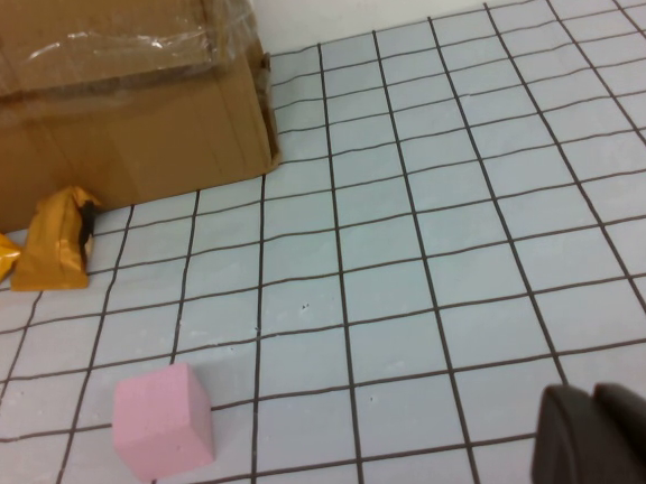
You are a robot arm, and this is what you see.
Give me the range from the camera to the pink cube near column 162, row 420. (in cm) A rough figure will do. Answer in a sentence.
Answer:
In camera coordinates, the pink cube near column 162, row 420 has a depth of 32 centimeters.
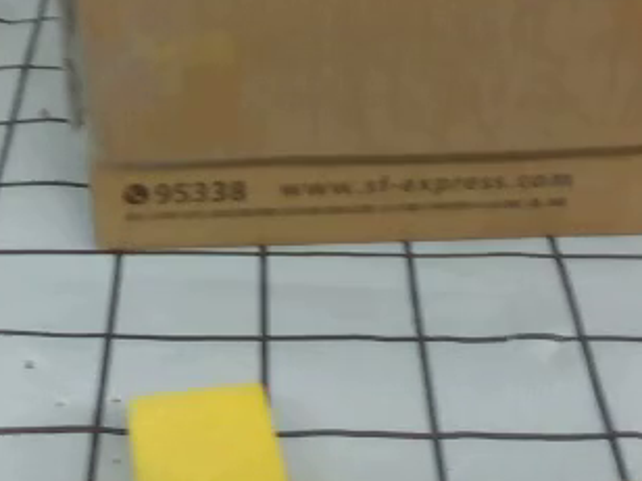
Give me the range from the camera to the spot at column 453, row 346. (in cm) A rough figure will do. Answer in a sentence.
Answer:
In camera coordinates, the spot at column 453, row 346 has a depth of 40 centimeters.
